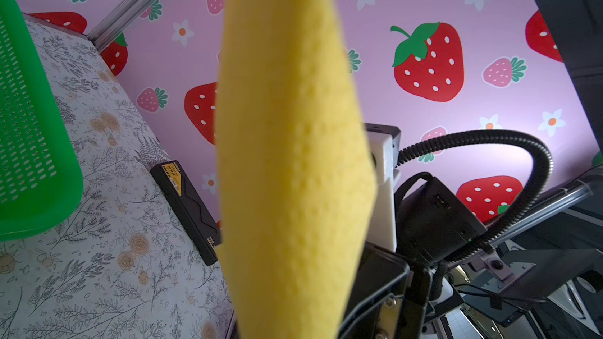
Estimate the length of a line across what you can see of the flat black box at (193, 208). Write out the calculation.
Physical size ≈ 7.4 cm
Edge pixels: (177, 218), (203, 202)
Apparent size = √((203 - 177)² + (218 - 202)²) = 31 px
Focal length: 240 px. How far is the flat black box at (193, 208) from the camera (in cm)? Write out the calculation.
Depth = focal length × physical size / apparent size = 240 × 7.4 / 31 = 57.3 cm
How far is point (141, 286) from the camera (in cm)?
38.5
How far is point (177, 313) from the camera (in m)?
0.415
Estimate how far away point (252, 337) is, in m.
0.064
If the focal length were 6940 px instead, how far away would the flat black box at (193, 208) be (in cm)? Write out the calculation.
Depth = focal length × physical size / apparent size = 6940 × 7.4 / 31 = 1656.6 cm
